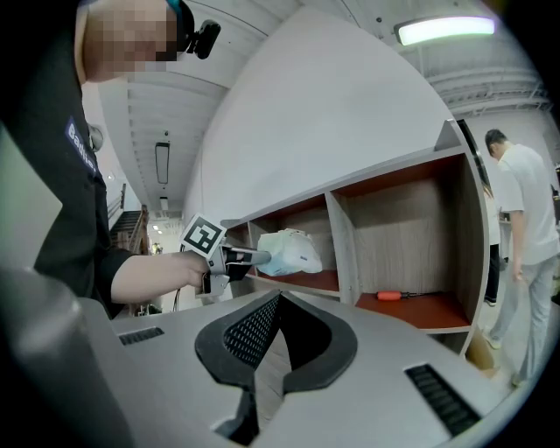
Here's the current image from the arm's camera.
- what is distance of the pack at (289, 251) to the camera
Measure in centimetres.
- 28.5 cm.
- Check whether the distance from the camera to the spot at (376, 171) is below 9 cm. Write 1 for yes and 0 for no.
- 0
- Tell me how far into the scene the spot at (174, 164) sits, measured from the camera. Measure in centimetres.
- 205.2 cm.
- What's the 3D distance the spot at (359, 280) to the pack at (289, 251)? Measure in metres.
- 0.203 m.
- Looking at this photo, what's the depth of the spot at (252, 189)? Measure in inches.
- 26.7 in.
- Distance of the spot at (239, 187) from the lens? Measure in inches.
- 30.9 in.
